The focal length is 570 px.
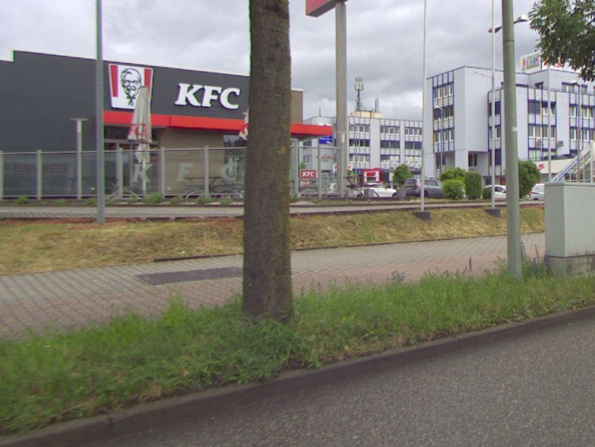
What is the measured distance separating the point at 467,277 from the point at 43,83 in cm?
2072

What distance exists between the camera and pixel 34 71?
77.8 feet

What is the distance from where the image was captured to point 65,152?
24295mm

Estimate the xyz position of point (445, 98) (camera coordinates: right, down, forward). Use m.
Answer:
(20.38, -16.42, 75.42)

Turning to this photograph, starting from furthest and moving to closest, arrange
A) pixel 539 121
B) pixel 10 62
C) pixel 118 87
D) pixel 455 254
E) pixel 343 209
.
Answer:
1. pixel 539 121
2. pixel 118 87
3. pixel 10 62
4. pixel 343 209
5. pixel 455 254

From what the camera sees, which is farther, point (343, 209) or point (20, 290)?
point (343, 209)

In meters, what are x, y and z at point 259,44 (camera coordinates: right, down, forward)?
(-0.32, -1.50, 4.96)

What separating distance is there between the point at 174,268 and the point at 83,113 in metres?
17.0

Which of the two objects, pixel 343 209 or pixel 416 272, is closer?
pixel 416 272

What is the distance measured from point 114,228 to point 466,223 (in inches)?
364

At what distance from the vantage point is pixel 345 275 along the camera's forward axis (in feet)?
29.6

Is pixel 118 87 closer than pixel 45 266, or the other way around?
pixel 45 266

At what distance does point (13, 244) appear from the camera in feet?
36.4

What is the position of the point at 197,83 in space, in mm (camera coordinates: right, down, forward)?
(-4408, -6056, 26182)

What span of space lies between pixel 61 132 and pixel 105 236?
14.5 meters

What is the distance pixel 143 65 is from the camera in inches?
995

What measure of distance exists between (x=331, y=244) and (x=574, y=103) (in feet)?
239

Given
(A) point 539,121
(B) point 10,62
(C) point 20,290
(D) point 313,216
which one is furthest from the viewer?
(A) point 539,121

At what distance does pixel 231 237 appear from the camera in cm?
1231

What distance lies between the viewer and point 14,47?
2337 centimetres

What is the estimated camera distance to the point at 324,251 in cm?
1182

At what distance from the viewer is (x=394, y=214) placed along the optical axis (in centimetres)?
1518

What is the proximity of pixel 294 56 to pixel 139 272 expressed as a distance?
17.8ft
